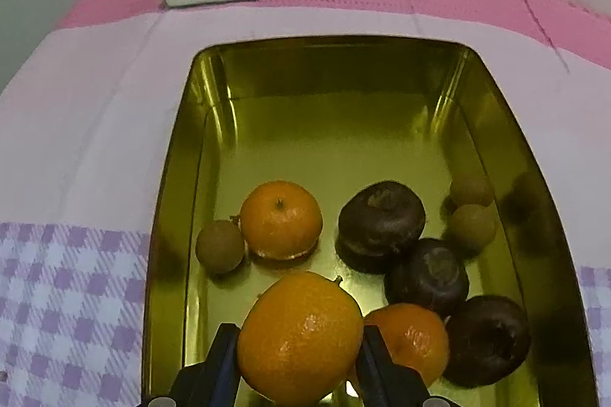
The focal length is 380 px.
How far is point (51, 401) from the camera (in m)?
0.155
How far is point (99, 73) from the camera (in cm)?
27.2
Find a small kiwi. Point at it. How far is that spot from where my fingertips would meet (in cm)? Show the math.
Where the fingertips would meet: at (296, 333), depth ≈ 13.1 cm
Small kiwi: at (218, 243), depth ≈ 17.1 cm
Ahead = object depth − fingertip depth = 17.1 − 13.1 = 4.0 cm
Right of the fingertips ≈ -3.6 cm
Down from the fingertips ≈ -3.1 cm
Total distance = √(ahead² + right² + down²) = √(4.0² + (-3.6)² + (-3.1)²) = 6.2 cm
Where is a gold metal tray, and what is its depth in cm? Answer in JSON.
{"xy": [334, 115], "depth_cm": 23.0}
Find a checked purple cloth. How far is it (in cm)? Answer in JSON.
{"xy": [20, 323], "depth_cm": 17.4}
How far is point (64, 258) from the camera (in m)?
0.192
